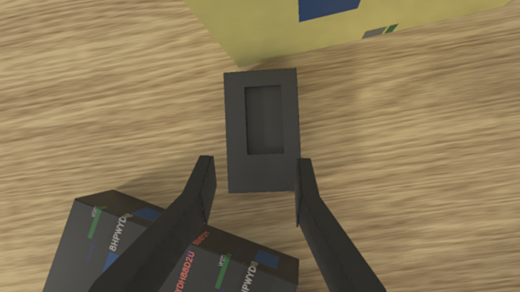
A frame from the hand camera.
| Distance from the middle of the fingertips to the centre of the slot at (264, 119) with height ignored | 30 mm |
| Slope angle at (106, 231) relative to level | 0 degrees |
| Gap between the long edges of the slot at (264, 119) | 24 mm |
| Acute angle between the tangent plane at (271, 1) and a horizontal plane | 90 degrees |
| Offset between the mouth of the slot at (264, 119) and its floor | 6 mm |
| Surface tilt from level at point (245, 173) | 0 degrees |
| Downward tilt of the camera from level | 82 degrees |
